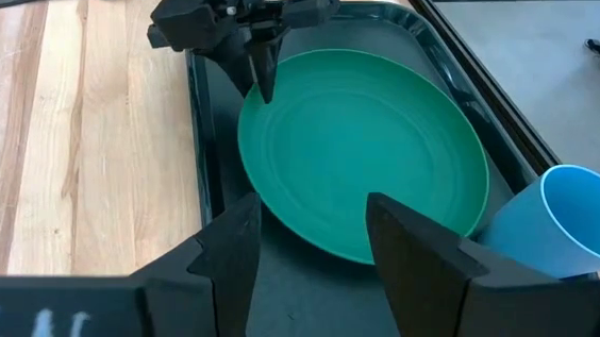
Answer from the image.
Prompt: The cup seen at [552, 229]: lateral and vertical shift needed to align the TCP?
(A) left 7 inches, down 3 inches
(B) right 7 inches, down 3 inches
(C) left 7 inches, up 3 inches
(D) right 7 inches, up 3 inches
Response: (B) right 7 inches, down 3 inches

